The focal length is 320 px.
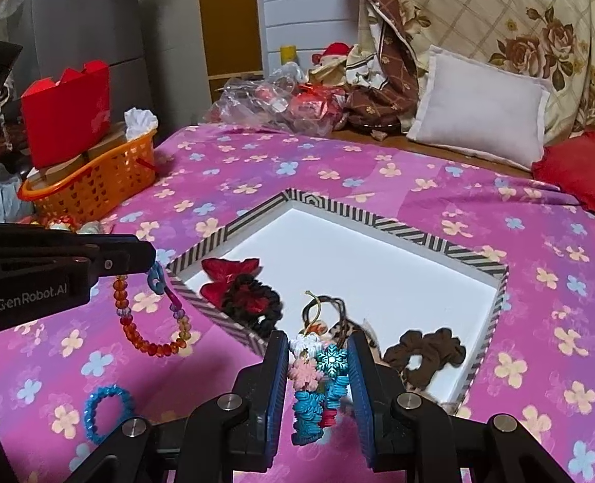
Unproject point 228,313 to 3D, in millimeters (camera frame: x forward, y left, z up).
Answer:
(280, 63, -66)

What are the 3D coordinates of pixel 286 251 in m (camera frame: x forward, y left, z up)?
(0.405, 0.014, -0.012)

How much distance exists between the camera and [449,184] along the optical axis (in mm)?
525

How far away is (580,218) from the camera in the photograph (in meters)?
0.429

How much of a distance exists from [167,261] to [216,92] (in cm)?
126.7

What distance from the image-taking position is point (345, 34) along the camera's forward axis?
39.02 inches

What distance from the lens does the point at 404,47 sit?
80.6 cm

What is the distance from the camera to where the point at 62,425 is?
0.211 m

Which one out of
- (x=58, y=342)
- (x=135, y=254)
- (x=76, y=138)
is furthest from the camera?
(x=76, y=138)

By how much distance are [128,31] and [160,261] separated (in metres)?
1.324

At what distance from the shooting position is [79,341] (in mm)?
301

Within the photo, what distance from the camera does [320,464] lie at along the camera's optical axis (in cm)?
19.3

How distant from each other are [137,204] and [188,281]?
0.304 m

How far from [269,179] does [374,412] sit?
55.5 cm

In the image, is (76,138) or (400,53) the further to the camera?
(400,53)

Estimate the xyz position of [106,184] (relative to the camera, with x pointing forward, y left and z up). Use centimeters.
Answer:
(54.1, 37.8, 11.9)

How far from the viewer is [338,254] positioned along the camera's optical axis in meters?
0.391

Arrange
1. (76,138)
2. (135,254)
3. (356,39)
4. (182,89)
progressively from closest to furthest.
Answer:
1. (135,254)
2. (76,138)
3. (356,39)
4. (182,89)

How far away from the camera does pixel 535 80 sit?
698mm

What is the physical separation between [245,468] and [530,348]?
1.038ft

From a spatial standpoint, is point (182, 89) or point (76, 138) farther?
point (182, 89)

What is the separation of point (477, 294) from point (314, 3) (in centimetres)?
119.0

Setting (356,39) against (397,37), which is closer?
(397,37)
